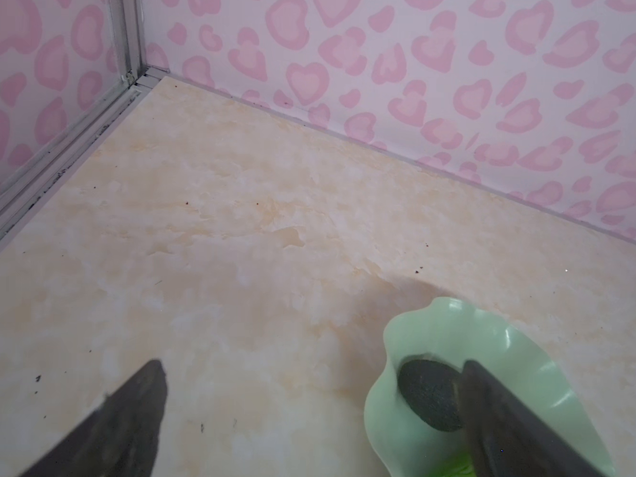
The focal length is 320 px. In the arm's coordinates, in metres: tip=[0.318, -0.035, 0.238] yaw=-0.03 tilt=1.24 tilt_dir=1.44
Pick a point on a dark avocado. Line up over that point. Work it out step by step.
Dark avocado: pixel (428, 395)
Where the gripper would land: (225, 469)
Gap right in the picture ≈ 0.168 m
Gap up in the picture ≈ 0.047 m
Picture right, in the arm's axes = (cos(yaw), sin(yaw)) = (cos(-0.03), sin(-0.03)) = (1.000, -0.030)
Picture up, in the arm's axes = (-sin(yaw), cos(yaw)) = (0.030, 1.000)
Move = gap right × picture right + gap up × picture up = 0.168 × (1.000, -0.030) + 0.047 × (0.030, 1.000) = (0.169, 0.042) m
Goal = tip + move = (0.318, -0.035) + (0.169, 0.042) = (0.487, 0.007) m
Length of the move = √(0.169² + 0.042²) = 0.174 m
Lined up to begin with (within 0.02 m)? 0.174 ≥ 0.02, so no
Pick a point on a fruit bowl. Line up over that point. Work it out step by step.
Fruit bowl: pixel (483, 331)
Where the gripper would land: (225, 469)
Gap right in the picture ≈ 0.243 m
Gap up in the picture ≈ 0.104 m
Picture right, in the arm's axes = (cos(yaw), sin(yaw)) = (cos(-0.03), sin(-0.03)) = (1.000, -0.030)
Picture up, in the arm's axes = (-sin(yaw), cos(yaw)) = (0.030, 1.000)
Move = gap right × picture right + gap up × picture up = 0.243 × (1.000, -0.030) + 0.104 × (0.030, 1.000) = (0.246, 0.097) m
Goal = tip + move = (0.318, -0.035) + (0.246, 0.097) = (0.564, 0.062) m
Length of the move = √(0.246² + 0.097²) = 0.264 m
Lined up to begin with (within 0.02 m)? 0.264 ≥ 0.02, so no
